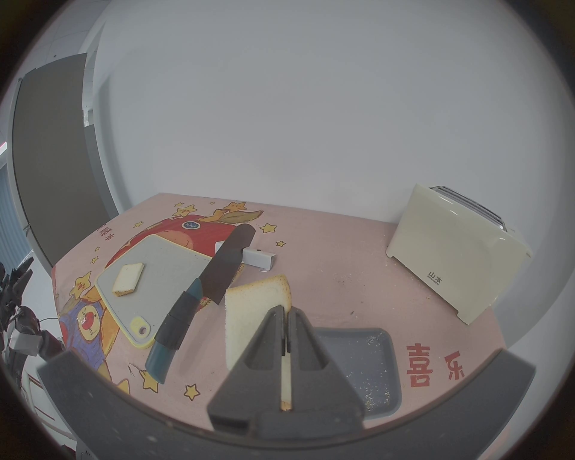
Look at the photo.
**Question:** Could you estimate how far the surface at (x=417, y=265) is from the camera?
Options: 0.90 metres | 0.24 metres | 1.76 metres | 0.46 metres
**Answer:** 0.24 metres

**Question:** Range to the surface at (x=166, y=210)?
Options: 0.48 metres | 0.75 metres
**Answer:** 0.48 metres

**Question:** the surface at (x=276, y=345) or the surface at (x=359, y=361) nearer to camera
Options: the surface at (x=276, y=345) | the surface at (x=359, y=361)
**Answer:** the surface at (x=276, y=345)

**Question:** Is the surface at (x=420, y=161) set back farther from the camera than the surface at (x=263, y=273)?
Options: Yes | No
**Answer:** Yes

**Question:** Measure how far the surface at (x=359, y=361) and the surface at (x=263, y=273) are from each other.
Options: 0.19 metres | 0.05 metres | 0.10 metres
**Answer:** 0.19 metres

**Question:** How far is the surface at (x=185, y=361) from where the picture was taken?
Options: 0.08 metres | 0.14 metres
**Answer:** 0.14 metres

